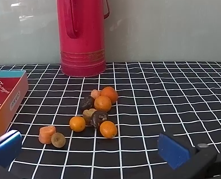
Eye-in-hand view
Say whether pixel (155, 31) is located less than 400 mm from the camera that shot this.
no
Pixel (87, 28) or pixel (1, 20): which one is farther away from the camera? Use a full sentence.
Given pixel (87, 28) and pixel (1, 20), the farther one from the lens is pixel (1, 20).
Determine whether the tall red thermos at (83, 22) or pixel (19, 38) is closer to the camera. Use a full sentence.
Weighing the tall red thermos at (83, 22) against pixel (19, 38) for camera distance, the nearer is the tall red thermos at (83, 22).
